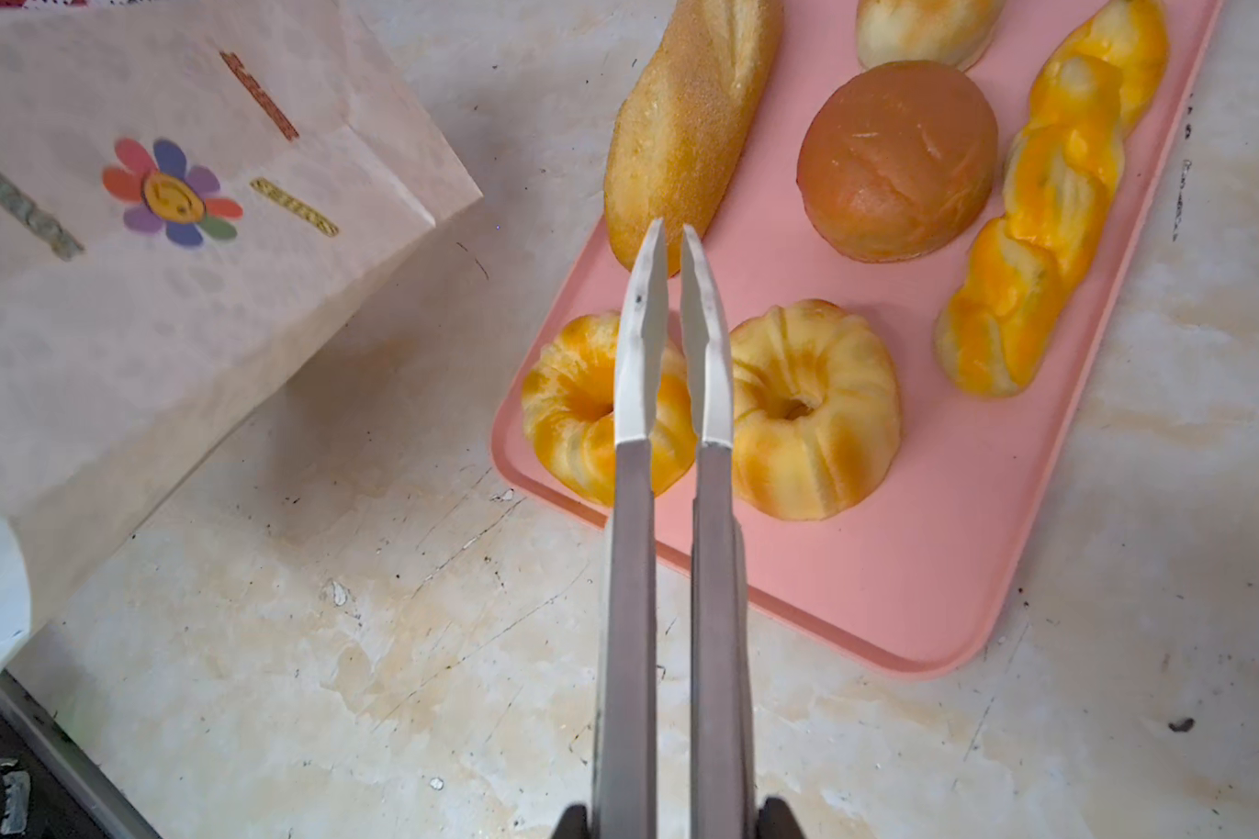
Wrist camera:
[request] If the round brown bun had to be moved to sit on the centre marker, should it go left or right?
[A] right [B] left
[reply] B
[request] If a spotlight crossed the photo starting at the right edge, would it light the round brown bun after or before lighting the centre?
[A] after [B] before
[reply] B
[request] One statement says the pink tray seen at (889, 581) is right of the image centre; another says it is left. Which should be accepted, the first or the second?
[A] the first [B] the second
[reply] A
